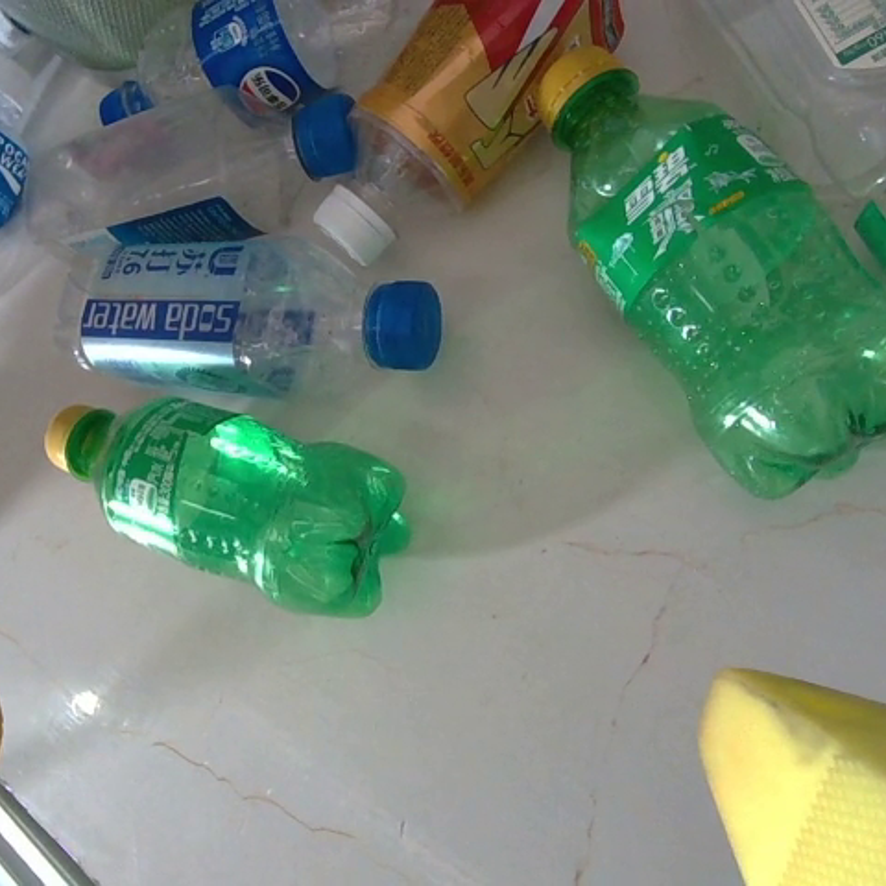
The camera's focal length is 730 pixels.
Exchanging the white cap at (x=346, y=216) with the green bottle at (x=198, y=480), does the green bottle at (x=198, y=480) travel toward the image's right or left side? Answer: Right.
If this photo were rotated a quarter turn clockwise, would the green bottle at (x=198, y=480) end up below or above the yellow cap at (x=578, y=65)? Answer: Above.
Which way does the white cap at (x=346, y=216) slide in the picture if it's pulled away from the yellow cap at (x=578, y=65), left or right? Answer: Left.
